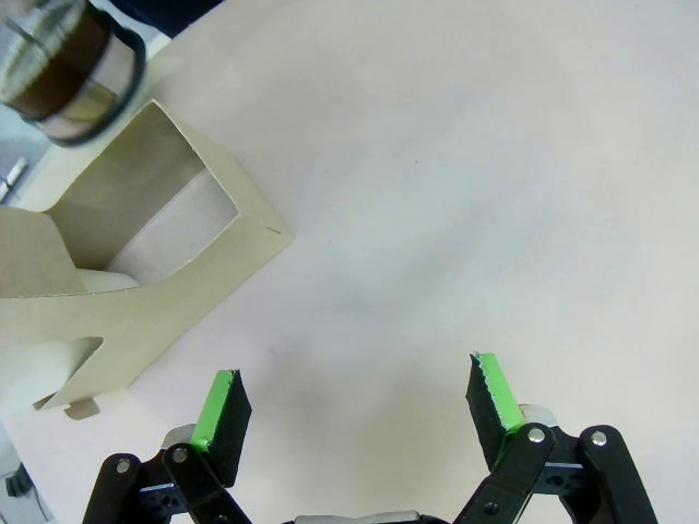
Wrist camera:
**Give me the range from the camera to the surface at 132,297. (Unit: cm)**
16.6cm or so.

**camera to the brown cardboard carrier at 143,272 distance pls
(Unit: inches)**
I'd say 10.6in.

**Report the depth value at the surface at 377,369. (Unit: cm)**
Its depth is about 24.0cm.

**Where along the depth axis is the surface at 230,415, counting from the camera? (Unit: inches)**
Estimated at 4.7in.

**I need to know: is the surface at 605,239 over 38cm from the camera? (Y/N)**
N

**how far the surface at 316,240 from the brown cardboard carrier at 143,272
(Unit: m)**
Just about 0.135m.

